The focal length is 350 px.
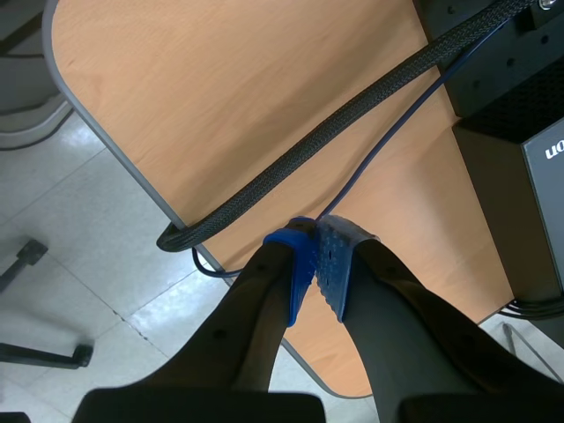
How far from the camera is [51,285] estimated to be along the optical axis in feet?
3.388

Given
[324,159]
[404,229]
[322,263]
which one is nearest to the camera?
[322,263]

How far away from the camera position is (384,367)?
86 mm

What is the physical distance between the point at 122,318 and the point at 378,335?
1.203 metres

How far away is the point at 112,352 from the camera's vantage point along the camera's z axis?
1162mm

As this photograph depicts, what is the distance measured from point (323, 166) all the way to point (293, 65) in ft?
0.268

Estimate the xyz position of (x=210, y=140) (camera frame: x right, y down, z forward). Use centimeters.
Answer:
(-5.7, -5.9, 26.3)

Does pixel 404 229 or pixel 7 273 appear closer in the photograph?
pixel 404 229

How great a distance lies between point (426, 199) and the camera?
0.315 metres

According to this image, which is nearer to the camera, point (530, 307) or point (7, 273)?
point (530, 307)

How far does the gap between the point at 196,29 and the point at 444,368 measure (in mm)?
248

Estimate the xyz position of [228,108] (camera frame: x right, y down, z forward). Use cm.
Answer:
(-4.2, -8.1, 25.6)

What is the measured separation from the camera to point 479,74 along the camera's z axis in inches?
10.65

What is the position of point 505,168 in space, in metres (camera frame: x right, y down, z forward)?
(0.163, -0.037, 0.254)

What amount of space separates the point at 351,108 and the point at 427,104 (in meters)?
0.083

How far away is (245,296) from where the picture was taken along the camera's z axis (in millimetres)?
78

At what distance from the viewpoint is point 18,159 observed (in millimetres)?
885

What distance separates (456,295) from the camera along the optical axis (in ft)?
1.206

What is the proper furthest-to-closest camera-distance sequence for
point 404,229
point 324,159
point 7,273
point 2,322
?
point 2,322, point 7,273, point 404,229, point 324,159

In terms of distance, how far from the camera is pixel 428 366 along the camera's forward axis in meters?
0.067

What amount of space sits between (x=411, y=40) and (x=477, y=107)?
79 mm

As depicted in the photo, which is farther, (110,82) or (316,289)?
(316,289)

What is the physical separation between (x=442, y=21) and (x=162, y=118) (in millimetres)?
217
